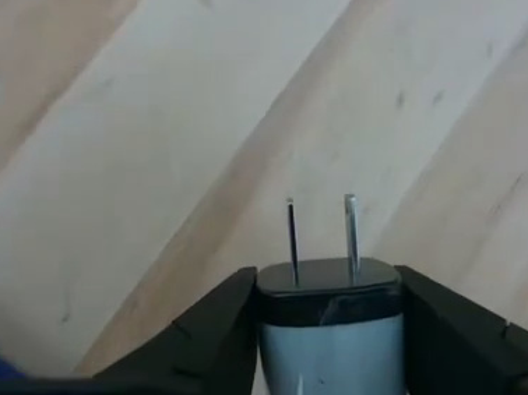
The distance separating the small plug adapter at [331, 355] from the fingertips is 0.028 m.
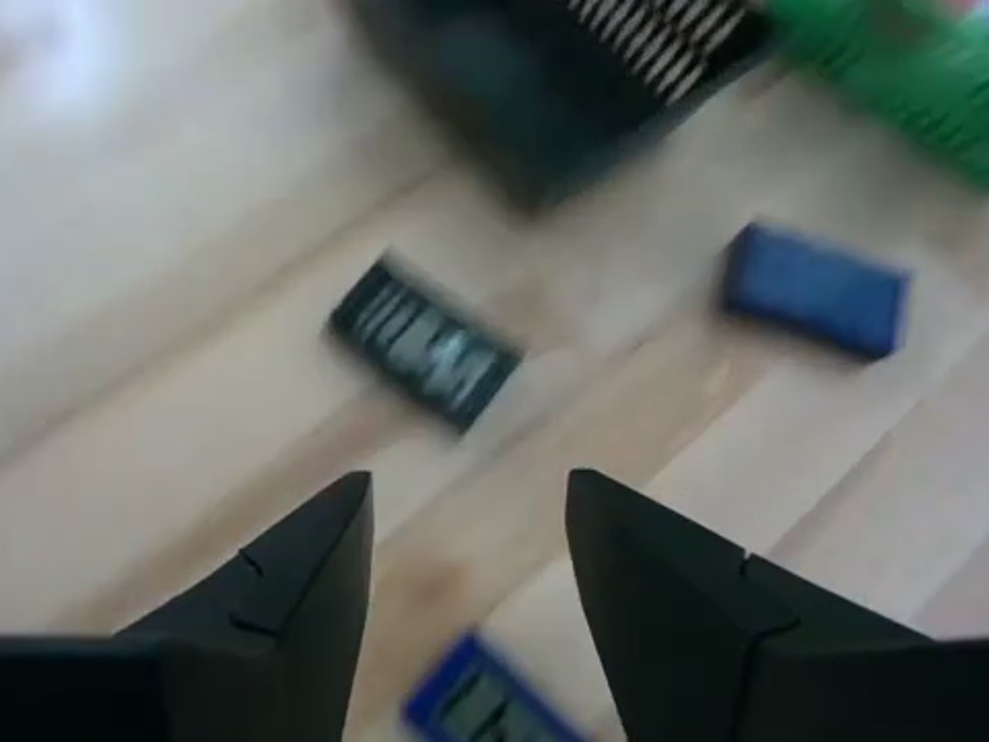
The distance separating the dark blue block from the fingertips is 0.195 m.
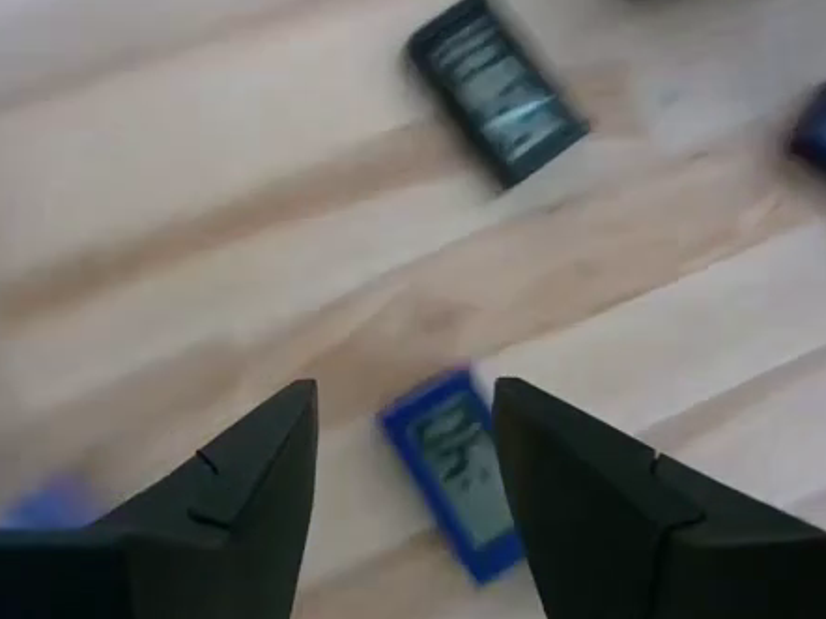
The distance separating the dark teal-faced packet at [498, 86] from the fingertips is 0.132 m.
